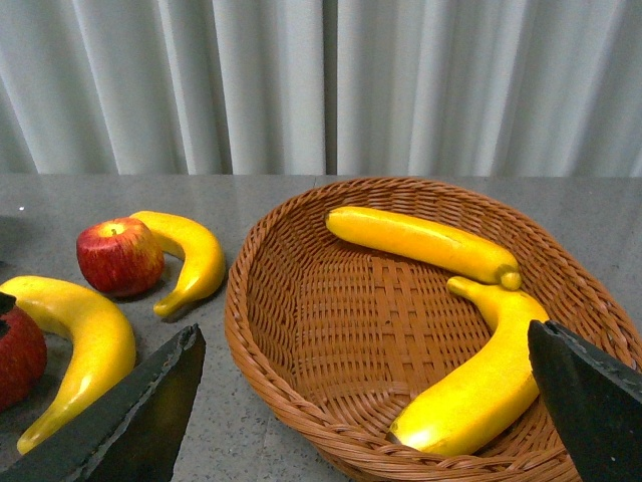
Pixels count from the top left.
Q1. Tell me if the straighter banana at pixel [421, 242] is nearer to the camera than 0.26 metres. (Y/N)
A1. N

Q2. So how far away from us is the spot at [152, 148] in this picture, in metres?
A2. 0.676 metres

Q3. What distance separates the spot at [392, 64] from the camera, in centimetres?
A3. 60.1 centimetres

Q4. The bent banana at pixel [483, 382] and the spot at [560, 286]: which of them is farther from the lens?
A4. the spot at [560, 286]

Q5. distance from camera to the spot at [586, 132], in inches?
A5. 24.2 inches

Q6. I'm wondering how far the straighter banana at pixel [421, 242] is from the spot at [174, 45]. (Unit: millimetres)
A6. 465 millimetres

